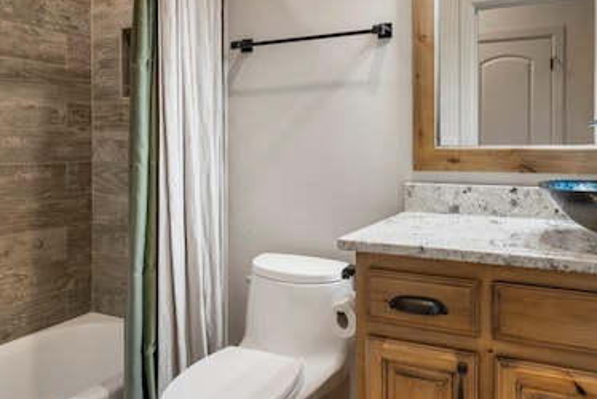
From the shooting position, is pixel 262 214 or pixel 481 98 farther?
pixel 262 214

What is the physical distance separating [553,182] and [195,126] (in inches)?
46.1

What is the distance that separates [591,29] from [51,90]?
2188 mm

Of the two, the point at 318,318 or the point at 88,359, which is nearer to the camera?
the point at 318,318

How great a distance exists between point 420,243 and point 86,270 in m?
1.89

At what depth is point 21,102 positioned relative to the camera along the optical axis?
2.06 m

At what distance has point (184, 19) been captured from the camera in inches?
61.5

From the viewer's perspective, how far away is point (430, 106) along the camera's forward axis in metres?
1.51

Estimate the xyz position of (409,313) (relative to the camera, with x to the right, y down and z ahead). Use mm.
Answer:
(264, 261, 1097)

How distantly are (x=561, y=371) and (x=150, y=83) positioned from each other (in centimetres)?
138

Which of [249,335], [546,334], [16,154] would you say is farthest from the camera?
[16,154]

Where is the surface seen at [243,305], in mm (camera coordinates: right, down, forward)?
(-219, 432, 2039)

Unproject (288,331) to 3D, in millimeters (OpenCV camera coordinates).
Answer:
(-26, 441, 1662)

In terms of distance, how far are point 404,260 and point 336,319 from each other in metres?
0.56

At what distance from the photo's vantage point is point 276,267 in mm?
1704

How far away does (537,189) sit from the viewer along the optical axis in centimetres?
135

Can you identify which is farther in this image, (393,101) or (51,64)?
(51,64)

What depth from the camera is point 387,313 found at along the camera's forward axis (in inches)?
44.4

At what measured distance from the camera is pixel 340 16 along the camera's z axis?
5.42 feet

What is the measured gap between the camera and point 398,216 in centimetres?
147

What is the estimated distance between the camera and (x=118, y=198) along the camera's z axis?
91.6 inches

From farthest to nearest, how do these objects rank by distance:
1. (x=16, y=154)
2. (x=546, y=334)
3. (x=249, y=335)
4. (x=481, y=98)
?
(x=16, y=154) → (x=249, y=335) → (x=481, y=98) → (x=546, y=334)

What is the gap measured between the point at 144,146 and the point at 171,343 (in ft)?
2.19
